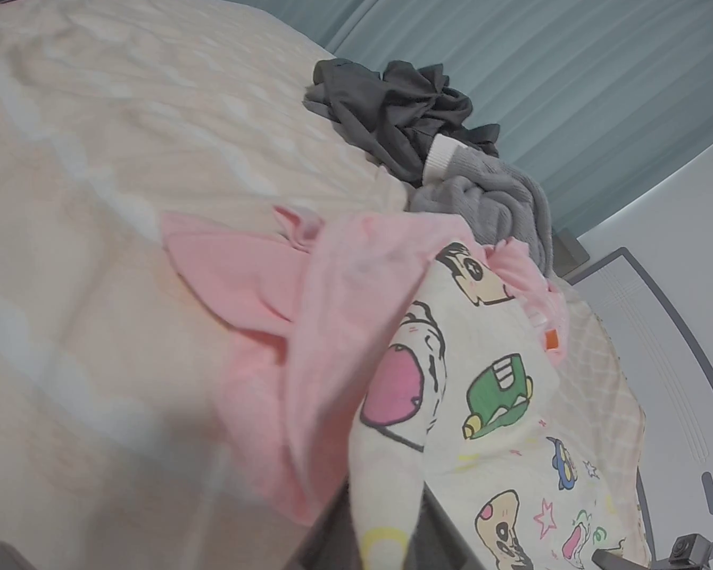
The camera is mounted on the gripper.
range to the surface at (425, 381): 2.8 inches
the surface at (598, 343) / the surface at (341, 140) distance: 37.5 inches
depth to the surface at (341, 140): 13.3 inches
